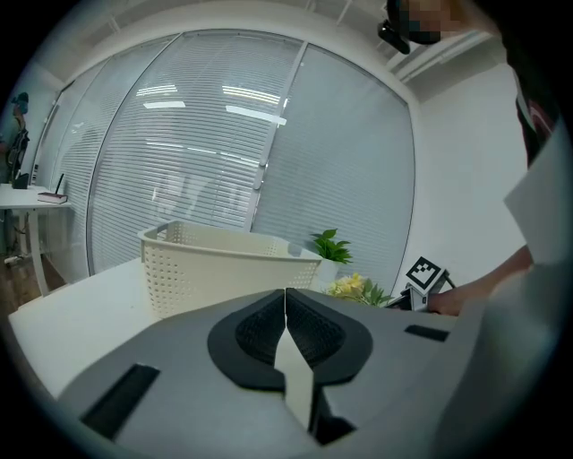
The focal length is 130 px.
Point to the basket. Don't guess: give 'none' if it isn't shown.
(224, 265)
